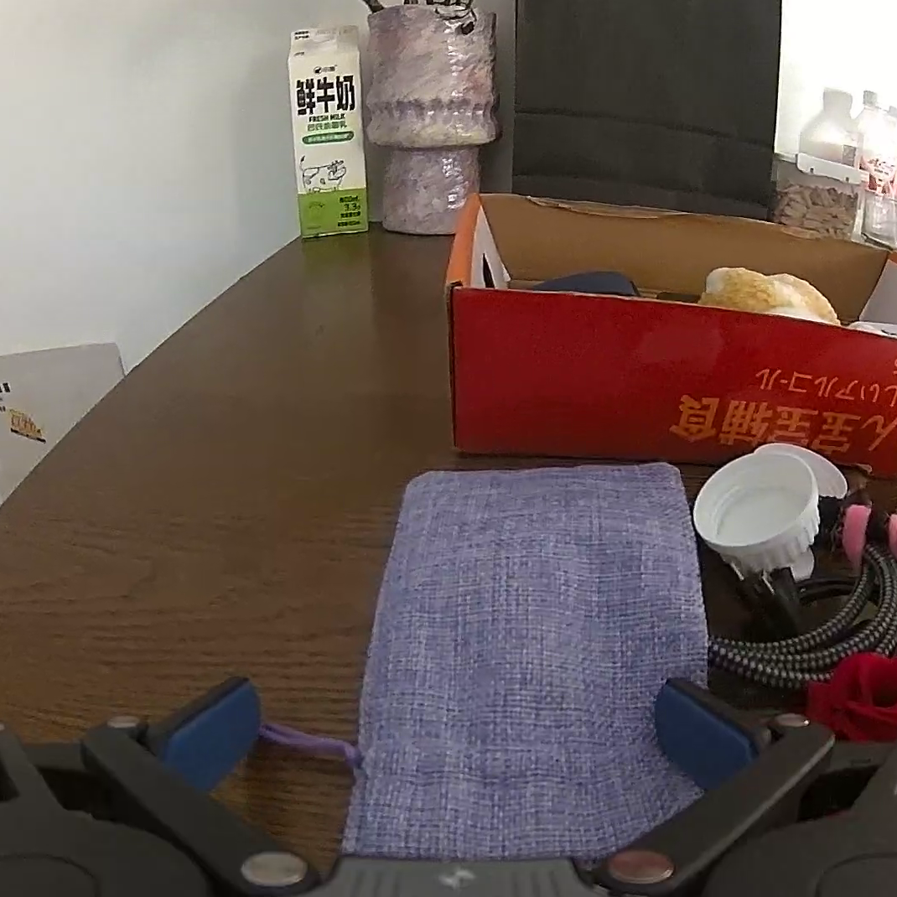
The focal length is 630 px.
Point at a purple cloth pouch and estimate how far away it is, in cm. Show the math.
Position in the image: (533, 667)
Endpoints: (366, 658), (707, 665)
Apparent size = √((707 - 366)² + (665 - 658)²) = 341 px
True size ≈ 9.0 cm
Depth = focal length × true size / apparent size = 630 × 9.0 / 341 = 16.6 cm
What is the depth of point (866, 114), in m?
0.476
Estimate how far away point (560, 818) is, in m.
0.124
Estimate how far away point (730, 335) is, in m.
0.208
